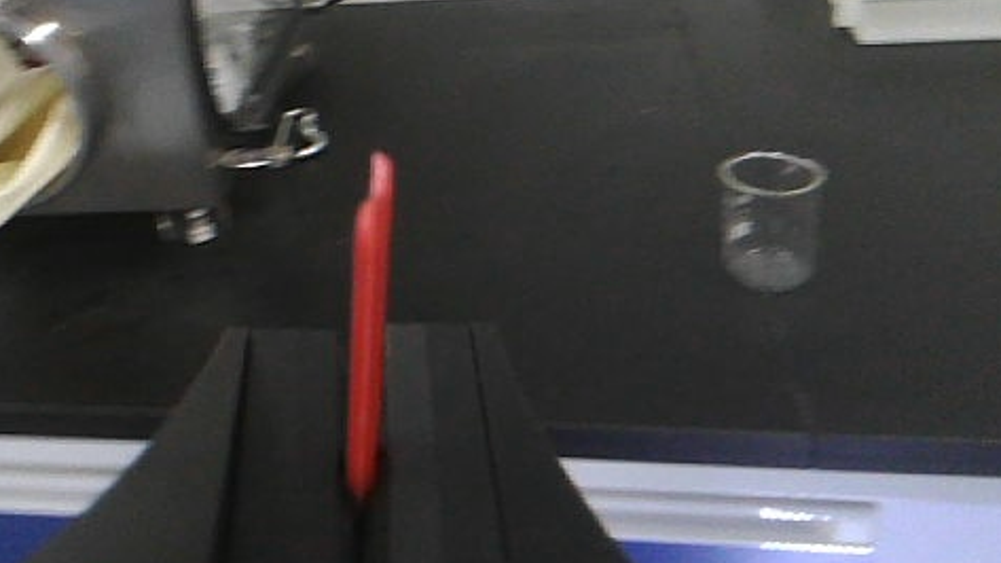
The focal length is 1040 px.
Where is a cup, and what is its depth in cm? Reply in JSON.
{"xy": [771, 189], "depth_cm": 66.4}
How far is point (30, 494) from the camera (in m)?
0.697
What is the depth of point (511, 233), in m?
0.750
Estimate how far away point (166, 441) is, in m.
0.095
